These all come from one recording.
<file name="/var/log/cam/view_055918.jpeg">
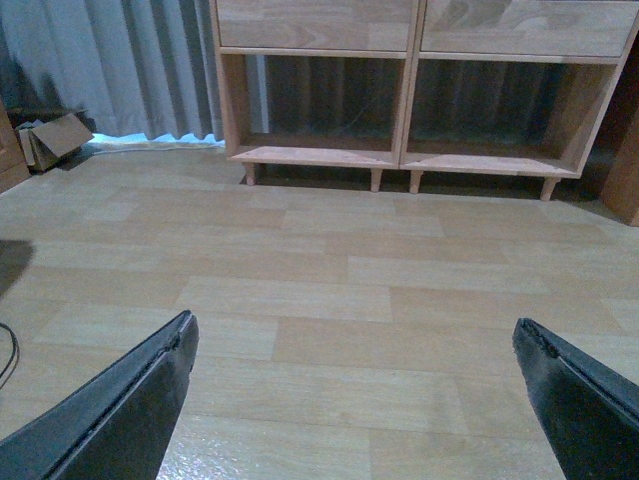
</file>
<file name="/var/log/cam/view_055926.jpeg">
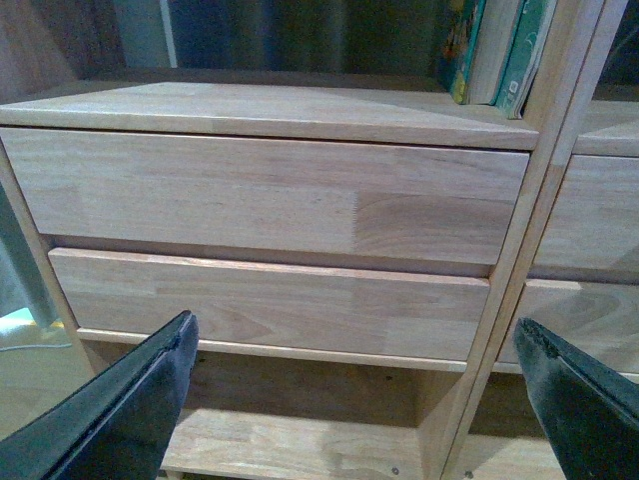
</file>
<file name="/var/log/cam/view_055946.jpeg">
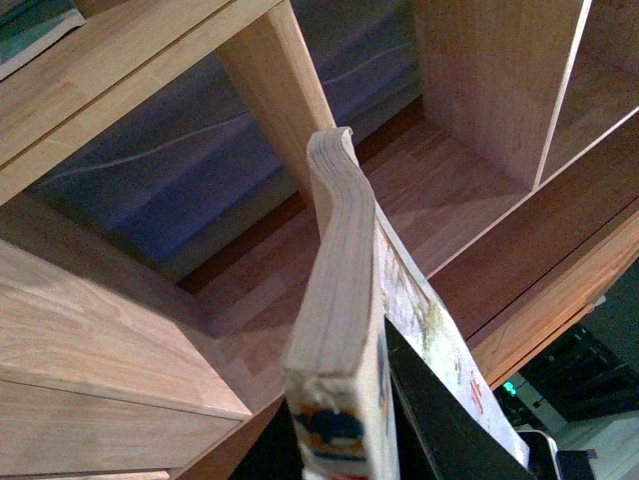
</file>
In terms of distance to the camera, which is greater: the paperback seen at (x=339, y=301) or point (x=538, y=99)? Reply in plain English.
That would be point (x=538, y=99).
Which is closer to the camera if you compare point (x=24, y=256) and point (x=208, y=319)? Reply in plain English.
Point (x=24, y=256), I think.
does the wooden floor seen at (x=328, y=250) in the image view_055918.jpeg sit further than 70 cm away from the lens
yes
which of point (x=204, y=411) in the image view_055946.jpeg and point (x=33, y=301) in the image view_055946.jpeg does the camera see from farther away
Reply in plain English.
Point (x=204, y=411) in the image view_055946.jpeg, by depth.
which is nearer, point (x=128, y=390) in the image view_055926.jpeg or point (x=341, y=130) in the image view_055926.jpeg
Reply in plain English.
Point (x=128, y=390) in the image view_055926.jpeg, by the look of it.
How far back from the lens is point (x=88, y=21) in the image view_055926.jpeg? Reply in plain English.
Around 56 cm.
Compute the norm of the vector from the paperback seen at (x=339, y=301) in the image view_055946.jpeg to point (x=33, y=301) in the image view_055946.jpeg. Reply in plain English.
Looks like 44 cm.
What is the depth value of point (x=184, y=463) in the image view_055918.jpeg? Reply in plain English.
I'd estimate 59 cm.
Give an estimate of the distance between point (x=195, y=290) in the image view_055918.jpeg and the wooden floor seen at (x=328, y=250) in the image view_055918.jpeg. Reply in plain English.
My estimate is 36 cm.
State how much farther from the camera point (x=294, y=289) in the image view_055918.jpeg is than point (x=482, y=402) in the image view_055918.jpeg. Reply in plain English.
Depth difference is 25 cm.
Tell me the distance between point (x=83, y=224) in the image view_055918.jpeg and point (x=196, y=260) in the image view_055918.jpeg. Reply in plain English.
About 43 cm apart.
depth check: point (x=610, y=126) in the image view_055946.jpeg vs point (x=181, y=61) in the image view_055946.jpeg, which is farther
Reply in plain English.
Point (x=610, y=126) in the image view_055946.jpeg is farther.
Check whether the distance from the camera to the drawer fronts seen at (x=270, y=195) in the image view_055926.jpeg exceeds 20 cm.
yes
